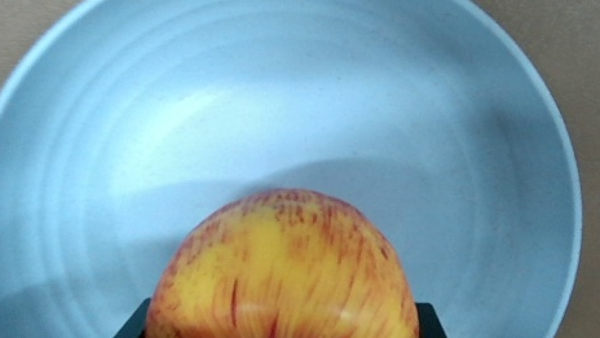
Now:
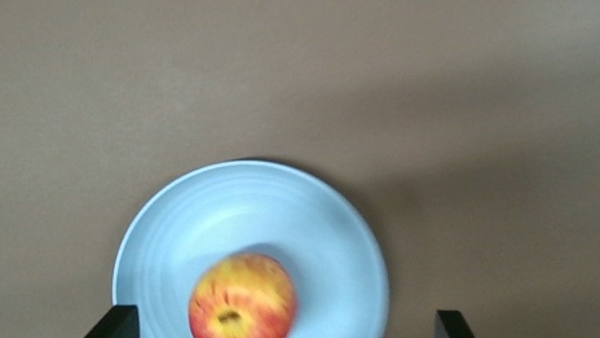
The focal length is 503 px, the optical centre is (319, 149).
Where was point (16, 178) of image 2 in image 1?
out of view
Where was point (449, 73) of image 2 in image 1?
out of view
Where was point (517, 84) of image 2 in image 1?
out of view
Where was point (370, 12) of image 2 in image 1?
out of view
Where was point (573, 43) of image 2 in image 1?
out of view
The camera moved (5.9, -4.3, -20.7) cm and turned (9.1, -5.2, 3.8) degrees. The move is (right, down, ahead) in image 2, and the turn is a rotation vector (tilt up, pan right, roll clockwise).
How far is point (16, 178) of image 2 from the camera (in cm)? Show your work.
In image 1: out of view, so can't triangulate
Depth ≈ 37.9 cm
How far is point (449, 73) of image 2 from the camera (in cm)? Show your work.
In image 1: out of view, so can't triangulate
Depth ≈ 37.3 cm
